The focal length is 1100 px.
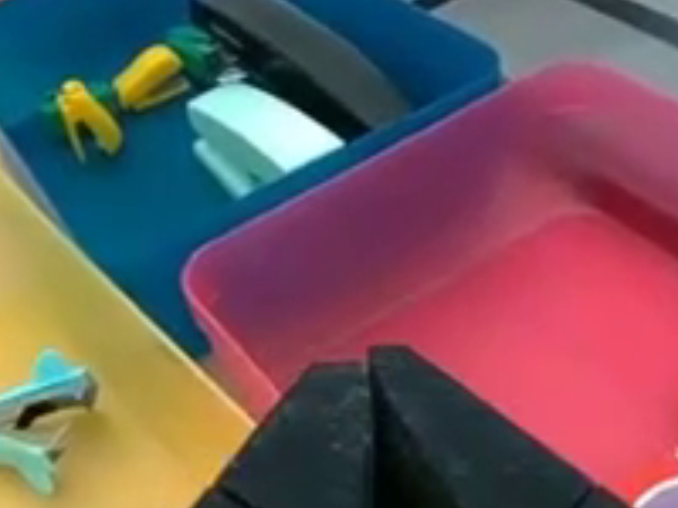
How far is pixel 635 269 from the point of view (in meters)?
0.430

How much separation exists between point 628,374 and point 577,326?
28 millimetres

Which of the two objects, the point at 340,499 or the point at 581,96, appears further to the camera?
the point at 581,96

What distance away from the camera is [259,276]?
0.400 metres

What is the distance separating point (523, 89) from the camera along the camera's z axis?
1.426ft

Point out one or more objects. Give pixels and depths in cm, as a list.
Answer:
- stapler remover (38, 418): 40.9 cm
- dark stapler (300, 45): 49.9 cm

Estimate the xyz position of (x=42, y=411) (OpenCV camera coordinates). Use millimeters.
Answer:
(-112, 59, 408)

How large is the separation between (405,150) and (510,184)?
61 millimetres

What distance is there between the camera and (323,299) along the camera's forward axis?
0.422m

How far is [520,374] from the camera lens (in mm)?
401

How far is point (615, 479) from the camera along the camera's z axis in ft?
1.185

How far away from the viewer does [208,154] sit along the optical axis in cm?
52.2

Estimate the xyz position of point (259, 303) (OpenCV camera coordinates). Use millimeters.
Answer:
(-30, 18, 405)

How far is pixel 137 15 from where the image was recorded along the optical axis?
1.961ft

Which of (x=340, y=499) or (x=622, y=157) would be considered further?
(x=622, y=157)

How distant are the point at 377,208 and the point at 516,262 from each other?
66 mm
